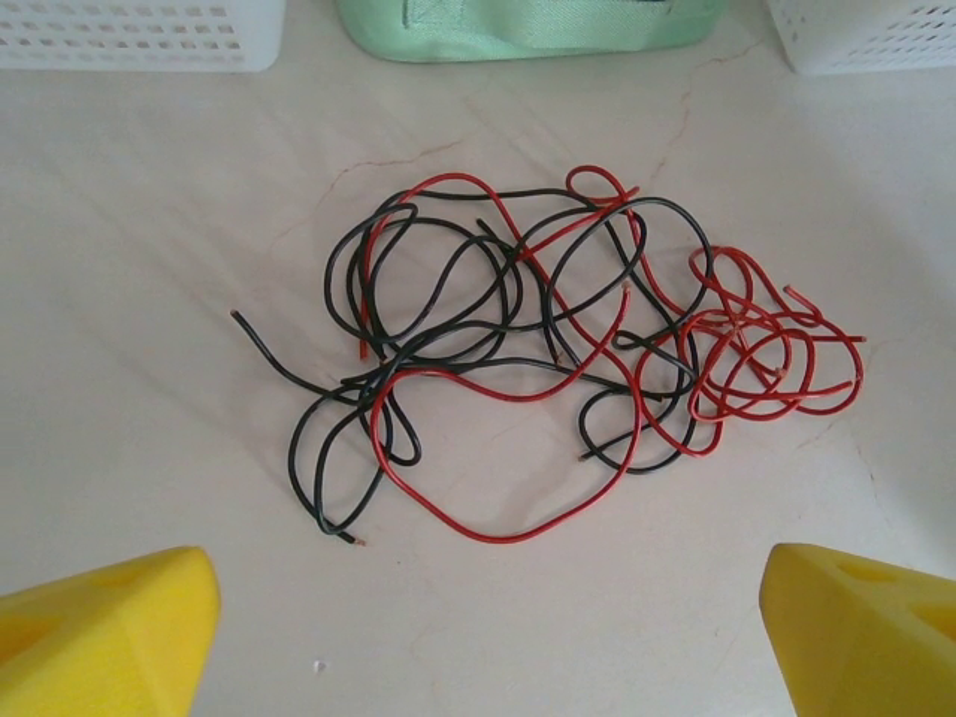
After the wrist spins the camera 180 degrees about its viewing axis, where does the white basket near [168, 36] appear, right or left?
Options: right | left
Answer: right
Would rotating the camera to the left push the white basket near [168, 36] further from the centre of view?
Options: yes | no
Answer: no
